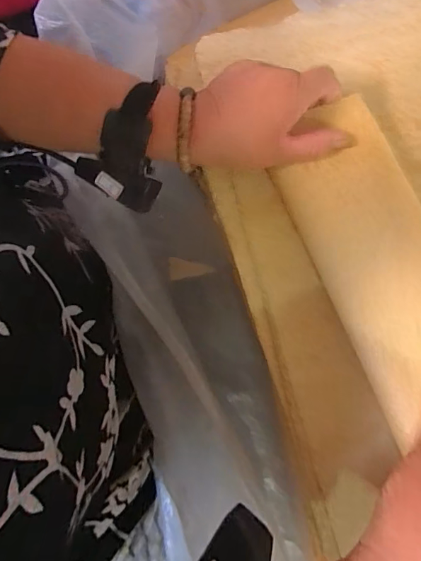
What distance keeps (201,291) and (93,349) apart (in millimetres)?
159

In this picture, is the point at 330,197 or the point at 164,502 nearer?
the point at 330,197

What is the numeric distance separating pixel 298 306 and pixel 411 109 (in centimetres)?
20.5

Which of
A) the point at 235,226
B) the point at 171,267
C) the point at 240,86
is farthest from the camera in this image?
the point at 171,267

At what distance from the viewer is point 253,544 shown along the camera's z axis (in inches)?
11.68

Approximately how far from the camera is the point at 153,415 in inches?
17.19

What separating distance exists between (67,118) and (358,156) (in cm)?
23.7

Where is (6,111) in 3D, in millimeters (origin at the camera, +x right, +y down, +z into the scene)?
(-162, -137, 313)

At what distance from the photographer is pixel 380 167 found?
12.62 inches

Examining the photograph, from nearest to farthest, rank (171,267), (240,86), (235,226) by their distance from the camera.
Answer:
(240,86) < (235,226) < (171,267)

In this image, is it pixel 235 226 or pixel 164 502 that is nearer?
pixel 235 226

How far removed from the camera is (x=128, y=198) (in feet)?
1.150

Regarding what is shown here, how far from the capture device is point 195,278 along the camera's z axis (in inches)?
19.40

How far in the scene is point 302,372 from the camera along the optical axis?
1.177 ft

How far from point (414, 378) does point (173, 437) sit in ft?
0.695

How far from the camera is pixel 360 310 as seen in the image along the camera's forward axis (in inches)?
12.89

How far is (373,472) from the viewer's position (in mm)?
354

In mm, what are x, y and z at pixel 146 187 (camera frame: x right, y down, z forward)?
(-53, -83, 345)

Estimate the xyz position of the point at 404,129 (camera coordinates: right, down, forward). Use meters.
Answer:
(0.176, -0.139, 0.349)

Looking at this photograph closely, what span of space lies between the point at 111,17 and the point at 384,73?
1.029ft

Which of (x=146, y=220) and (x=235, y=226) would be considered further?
(x=146, y=220)

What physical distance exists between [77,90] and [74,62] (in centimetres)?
2.8

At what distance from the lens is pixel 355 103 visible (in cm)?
32.3
